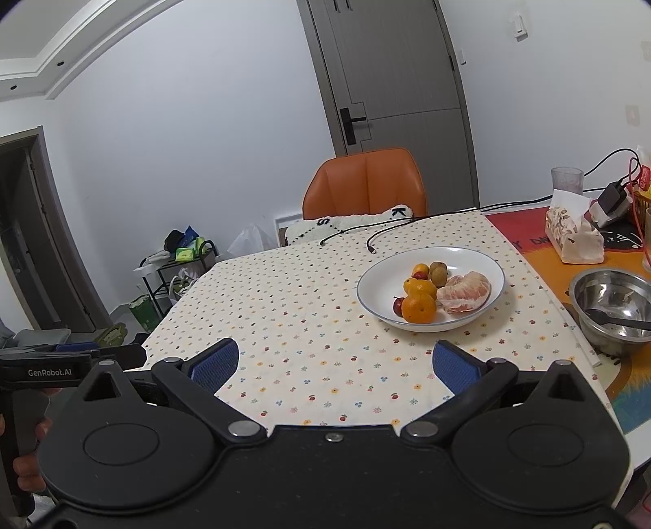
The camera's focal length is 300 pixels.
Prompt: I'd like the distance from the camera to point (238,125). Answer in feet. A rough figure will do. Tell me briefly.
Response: That's 6 ft.

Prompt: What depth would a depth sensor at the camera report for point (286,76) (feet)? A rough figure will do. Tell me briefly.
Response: 5 ft from the camera.

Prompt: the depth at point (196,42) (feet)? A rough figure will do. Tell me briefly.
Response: 5 ft or so.

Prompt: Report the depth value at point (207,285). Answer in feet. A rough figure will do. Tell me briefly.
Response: Approximately 2 ft.

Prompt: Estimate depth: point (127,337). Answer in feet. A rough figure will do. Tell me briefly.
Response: That's 7 ft.

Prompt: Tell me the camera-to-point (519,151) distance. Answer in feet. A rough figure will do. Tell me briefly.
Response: Looks like 4 ft.

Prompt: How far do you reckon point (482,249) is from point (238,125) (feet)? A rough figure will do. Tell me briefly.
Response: My estimate is 6 ft.

